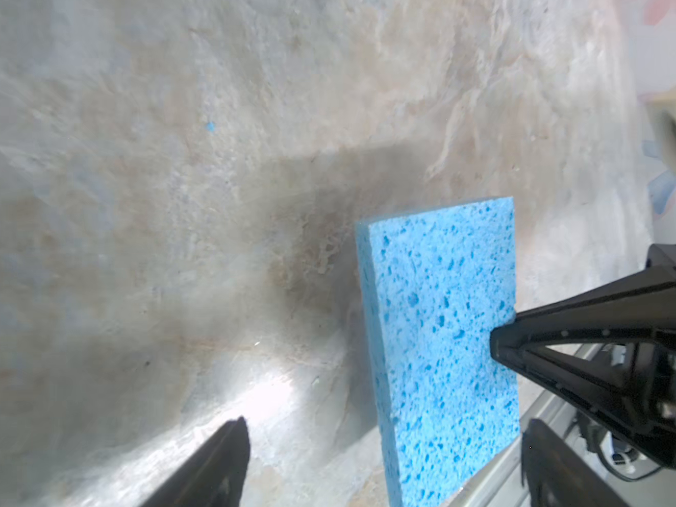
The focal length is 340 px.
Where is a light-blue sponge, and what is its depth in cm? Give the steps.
Location: (434, 260)
Edge pixels: (433, 210), (459, 486)
Apparent size = sqrt((459 - 433)**2 + (486 - 210)**2) = 277 px
Real size ~ 11.8 cm
Distance from the camera = focal length * real size / apparent size = 340 * 11.8 / 277 = 14.5 cm
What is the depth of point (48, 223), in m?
0.109
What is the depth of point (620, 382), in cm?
15.5
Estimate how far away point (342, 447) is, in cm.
17.1
